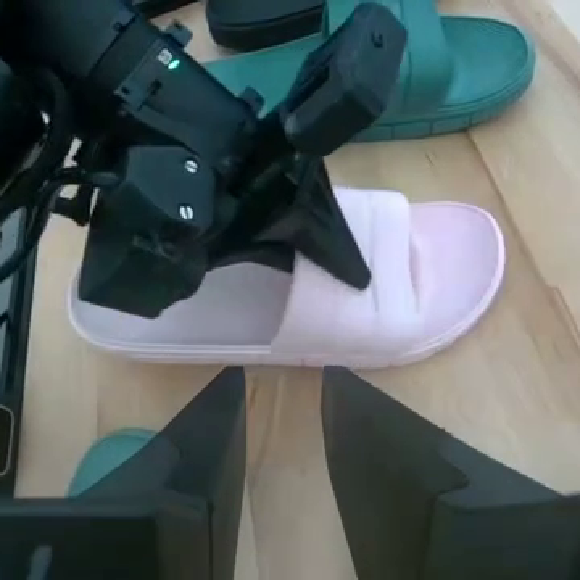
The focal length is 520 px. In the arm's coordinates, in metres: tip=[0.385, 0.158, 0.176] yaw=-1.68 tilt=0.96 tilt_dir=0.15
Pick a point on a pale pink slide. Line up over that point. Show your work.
Pale pink slide: at (374, 290)
Where the gripper would land: (391, 514)
Offset right in the picture ≈ 0.011 m (measured parallel to the ground, though from here the point appears left of the landing spot)
Offset up in the picture ≈ 0.100 m
Picture right, in the arm's axes = (cos(yaw), sin(yaw)) = (cos(-1.68), sin(-1.68)) = (-0.109, -0.994)
Picture up, in the arm's axes = (-sin(yaw), cos(yaw)) = (0.994, -0.109)
Move = offset right * picture right + offset up * picture up = 0.011 * (-0.109, -0.994) + 0.100 * (0.994, -0.109) = (0.098, -0.022) m
Goal = tip + move = (0.385, 0.158) + (0.098, -0.022) = (0.483, 0.136) m
Distance to move = sqrt(0.098^2 + (-0.022)^2) = 0.100 m
Lined up to begin with (within 0.02 m)? 0.100 >= 0.02, so no
